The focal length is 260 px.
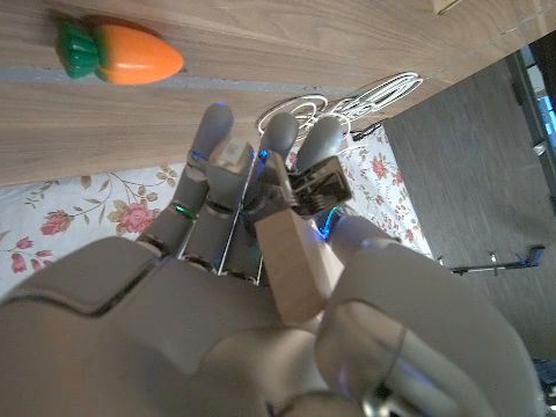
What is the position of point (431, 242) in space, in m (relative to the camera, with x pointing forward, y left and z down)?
(2.027, -1.117, 0.238)

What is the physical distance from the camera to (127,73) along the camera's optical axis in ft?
0.63

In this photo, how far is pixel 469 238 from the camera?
1.87 meters

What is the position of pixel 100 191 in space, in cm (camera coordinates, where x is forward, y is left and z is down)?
(44.1, 32.7, -2.8)

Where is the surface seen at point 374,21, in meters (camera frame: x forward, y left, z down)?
(0.332, -0.114, -0.208)

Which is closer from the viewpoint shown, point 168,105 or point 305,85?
point 168,105

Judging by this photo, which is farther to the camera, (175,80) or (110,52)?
(175,80)

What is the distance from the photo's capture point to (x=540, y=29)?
61.1cm

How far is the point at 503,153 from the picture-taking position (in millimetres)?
1677

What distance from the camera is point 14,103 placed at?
0.22 m

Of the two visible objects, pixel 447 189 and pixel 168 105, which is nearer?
pixel 168 105

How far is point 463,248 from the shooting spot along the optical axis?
6.237 feet

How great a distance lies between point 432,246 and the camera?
2027 millimetres

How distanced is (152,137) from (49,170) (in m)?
0.16

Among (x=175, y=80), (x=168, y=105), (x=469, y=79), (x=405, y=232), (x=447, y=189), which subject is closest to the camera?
(x=175, y=80)

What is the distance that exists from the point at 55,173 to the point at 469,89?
2101 mm

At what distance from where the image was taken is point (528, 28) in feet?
1.89

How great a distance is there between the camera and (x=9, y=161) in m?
0.30

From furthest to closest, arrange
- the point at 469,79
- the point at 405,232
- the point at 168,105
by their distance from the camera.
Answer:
the point at 469,79
the point at 405,232
the point at 168,105

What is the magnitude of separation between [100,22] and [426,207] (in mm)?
2187

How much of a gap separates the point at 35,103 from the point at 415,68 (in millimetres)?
615

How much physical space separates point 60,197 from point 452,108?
6.868 feet

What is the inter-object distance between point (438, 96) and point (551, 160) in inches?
26.11
